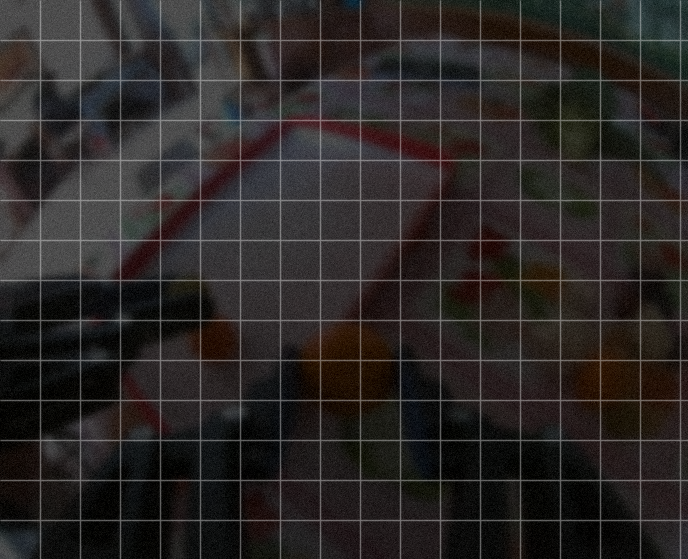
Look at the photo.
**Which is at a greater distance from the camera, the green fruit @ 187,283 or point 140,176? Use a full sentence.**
Of the pair the green fruit @ 187,283 and point 140,176, the one farther out is point 140,176.

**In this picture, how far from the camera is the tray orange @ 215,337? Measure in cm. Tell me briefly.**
The scene depth at the tray orange @ 215,337 is 18.4 cm.

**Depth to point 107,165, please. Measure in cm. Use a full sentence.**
As far as I can tell, point 107,165 is 239.5 cm from the camera.

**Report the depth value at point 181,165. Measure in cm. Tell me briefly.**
Along the camera's viewing axis, point 181,165 is 93.0 cm out.

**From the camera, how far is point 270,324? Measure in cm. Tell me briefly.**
The photo places point 270,324 at a depth of 21.2 cm.

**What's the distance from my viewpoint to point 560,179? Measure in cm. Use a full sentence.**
The estimated depth of point 560,179 from the camera is 23.9 cm.

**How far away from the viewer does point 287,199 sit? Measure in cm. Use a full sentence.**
Relative to the camera, point 287,199 sits at a depth of 28.0 cm.

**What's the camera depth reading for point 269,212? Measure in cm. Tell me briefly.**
The range from the camera to point 269,212 is 27.5 cm.

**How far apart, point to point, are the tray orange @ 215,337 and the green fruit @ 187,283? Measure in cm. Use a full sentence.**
Between the tray orange @ 215,337 and the green fruit @ 187,283, the distance is 5.1 cm.

